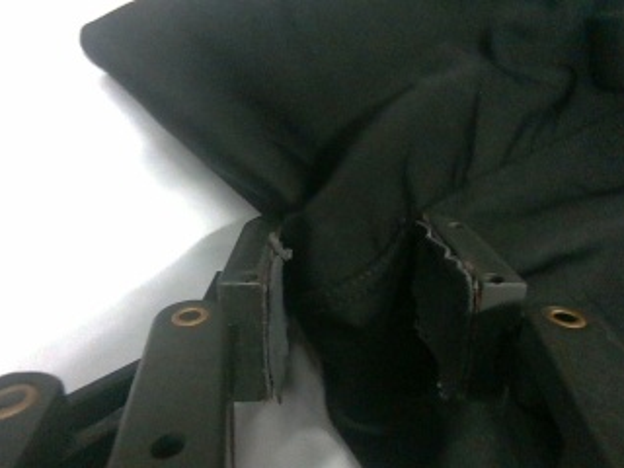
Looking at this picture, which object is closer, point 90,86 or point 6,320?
point 6,320

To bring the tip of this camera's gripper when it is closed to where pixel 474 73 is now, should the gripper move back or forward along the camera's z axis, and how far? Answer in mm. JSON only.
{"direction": "forward", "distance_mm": 22}

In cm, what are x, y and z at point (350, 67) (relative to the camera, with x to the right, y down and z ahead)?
(1.1, -4.6, 11.8)

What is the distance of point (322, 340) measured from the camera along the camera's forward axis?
9.4 cm

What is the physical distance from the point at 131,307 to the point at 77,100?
0.192ft

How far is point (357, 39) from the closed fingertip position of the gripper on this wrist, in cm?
5.8

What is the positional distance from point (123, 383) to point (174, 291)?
1.56 inches

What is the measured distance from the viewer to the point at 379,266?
0.309ft

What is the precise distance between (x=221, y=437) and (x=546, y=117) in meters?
0.143

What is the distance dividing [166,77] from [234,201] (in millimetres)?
32

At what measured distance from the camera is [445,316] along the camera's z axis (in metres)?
0.081

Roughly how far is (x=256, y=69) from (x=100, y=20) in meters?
0.036

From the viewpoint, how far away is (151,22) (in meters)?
0.097

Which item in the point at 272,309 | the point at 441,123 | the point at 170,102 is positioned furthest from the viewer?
the point at 441,123

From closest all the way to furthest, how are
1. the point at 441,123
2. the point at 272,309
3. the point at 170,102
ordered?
the point at 272,309 < the point at 170,102 < the point at 441,123

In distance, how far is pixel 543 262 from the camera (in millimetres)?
130

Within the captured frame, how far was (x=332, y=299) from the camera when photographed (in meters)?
0.091

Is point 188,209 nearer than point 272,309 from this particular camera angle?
No

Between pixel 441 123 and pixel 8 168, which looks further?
pixel 441 123

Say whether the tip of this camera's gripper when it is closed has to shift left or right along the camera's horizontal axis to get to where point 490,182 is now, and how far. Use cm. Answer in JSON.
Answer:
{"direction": "right", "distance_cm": 4.6}

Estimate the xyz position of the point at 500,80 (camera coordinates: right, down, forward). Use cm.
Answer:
(6.1, -5.0, 13.7)

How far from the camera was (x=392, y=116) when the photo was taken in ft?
0.372

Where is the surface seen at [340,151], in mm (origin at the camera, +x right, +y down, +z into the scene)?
(7, -21, 110)

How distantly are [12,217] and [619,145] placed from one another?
0.608 ft

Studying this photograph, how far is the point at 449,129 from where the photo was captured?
125mm

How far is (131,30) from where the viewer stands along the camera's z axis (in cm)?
9.5

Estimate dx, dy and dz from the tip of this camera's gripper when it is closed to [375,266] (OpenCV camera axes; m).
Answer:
(0.004, 0.005, -0.017)
